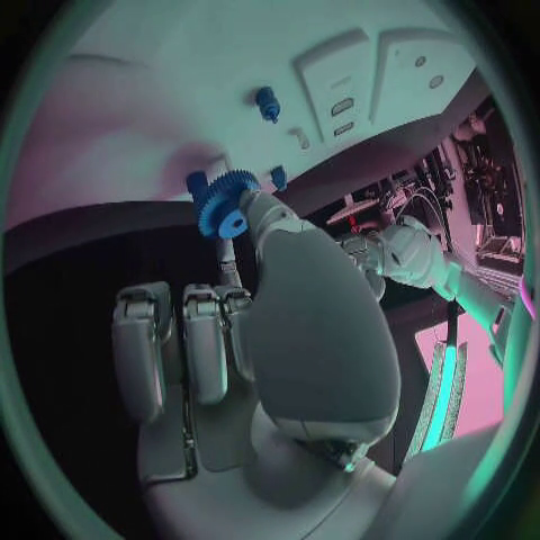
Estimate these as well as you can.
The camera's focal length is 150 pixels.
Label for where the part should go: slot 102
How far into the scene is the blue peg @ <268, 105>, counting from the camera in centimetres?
Around 8.0 centimeters
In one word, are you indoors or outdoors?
Indoors
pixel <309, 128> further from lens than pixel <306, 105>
Yes
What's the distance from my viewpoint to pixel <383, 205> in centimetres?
Around 107.3 centimeters
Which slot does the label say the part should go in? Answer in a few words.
Slot 102
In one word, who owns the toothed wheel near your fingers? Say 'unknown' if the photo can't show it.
Unknown
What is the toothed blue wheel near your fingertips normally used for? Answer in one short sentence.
It is used to pass turning motion to another part.
